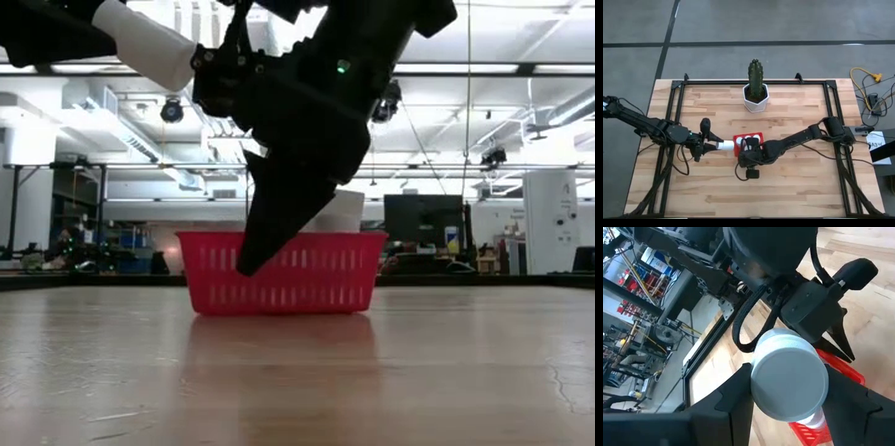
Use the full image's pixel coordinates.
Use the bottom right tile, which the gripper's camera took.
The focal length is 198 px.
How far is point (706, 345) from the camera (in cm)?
73.8
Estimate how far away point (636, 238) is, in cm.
35.9
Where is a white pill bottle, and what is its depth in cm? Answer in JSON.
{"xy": [788, 376], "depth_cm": 8.8}
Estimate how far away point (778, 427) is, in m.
0.355
